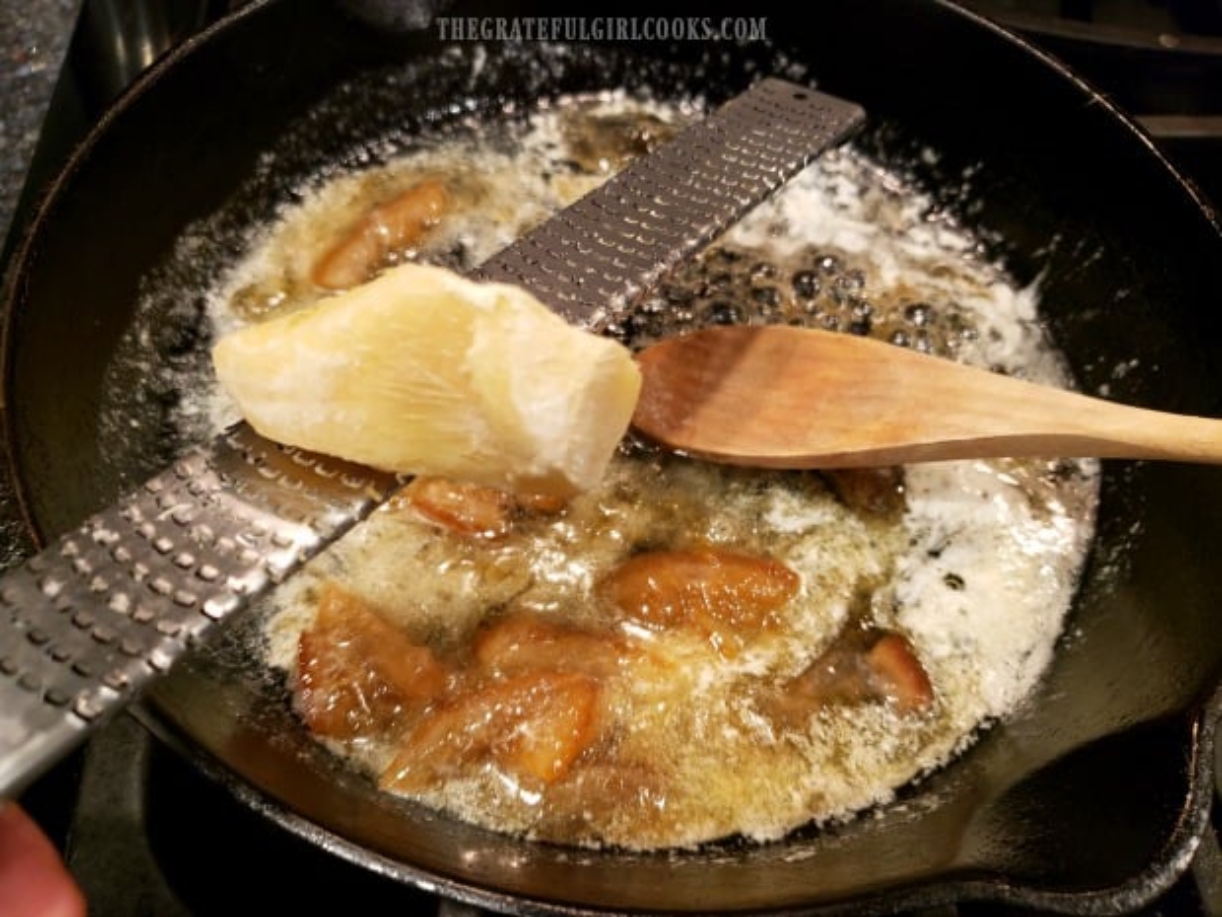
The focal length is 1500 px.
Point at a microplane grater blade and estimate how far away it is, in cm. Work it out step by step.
Pixel: (671, 200)
Endpoints: (481, 279), (836, 97)
Span in pixels = √((836 - 481)² + (279 - 97)²) = 399 px
Physical span ≈ 9.3 cm
Depth = focal length · physical span / span in pixels = 1500 · 9.3 / 399 = 35.0 cm
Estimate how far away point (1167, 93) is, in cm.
45.7
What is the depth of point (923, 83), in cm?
41.8
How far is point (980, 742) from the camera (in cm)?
32.7
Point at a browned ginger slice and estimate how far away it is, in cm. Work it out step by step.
Pixel: (501, 730)
Endpoints: (383, 774), (598, 703)
Span in pixels = √((598 - 383)² + (774 - 703)²) = 226 px
Physical span ≈ 4.7 cm
Depth = focal length · physical span / span in pixels = 1500 · 4.7 / 226 = 31.2 cm
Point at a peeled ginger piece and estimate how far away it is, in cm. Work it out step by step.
Pixel: (438, 383)
Endpoints: (213, 355), (635, 403)
Span in pixels = √((635 - 213)² + (403 - 355)²) = 425 px
Physical span ≈ 7.8 cm
Depth = focal length · physical span / span in pixels = 1500 · 7.8 / 425 = 27.5 cm
